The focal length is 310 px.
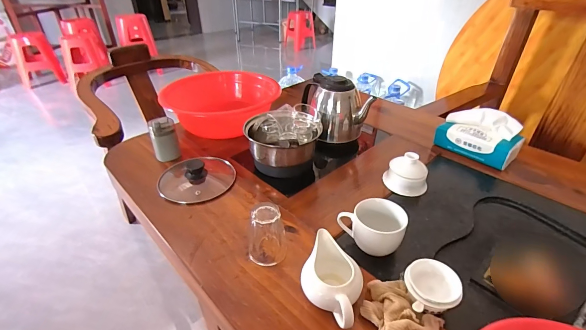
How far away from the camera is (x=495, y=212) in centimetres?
56.4

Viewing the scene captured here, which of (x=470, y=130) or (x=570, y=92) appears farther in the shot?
(x=570, y=92)

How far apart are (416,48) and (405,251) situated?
179.3 centimetres

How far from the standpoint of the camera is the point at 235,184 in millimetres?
625

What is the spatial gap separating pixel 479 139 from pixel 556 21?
1.02 metres

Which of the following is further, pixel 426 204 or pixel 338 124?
pixel 338 124

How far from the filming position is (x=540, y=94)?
4.440 ft

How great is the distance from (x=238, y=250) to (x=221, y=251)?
0.03 m

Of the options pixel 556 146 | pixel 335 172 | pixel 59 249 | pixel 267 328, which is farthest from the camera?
pixel 59 249

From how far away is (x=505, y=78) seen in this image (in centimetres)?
130.1

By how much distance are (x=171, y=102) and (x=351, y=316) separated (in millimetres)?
689

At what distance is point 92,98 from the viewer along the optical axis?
111.6 centimetres

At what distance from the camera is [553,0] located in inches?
44.23

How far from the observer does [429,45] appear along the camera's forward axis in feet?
6.17

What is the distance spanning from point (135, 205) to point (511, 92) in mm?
1627

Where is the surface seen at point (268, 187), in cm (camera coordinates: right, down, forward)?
(-5.0, 4.5, 62.7)

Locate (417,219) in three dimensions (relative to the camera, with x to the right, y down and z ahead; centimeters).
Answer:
(21.8, 9.5, 53.8)

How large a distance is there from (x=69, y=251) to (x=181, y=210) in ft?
3.80

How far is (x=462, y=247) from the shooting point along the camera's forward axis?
49.7 cm

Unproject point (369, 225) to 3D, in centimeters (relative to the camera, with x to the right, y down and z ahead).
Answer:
(11.5, 9.0, 46.0)

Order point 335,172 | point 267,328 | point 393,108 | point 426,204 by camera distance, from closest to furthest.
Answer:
point 267,328
point 426,204
point 335,172
point 393,108

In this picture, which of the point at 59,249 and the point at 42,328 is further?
the point at 59,249

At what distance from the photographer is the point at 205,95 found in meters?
0.86
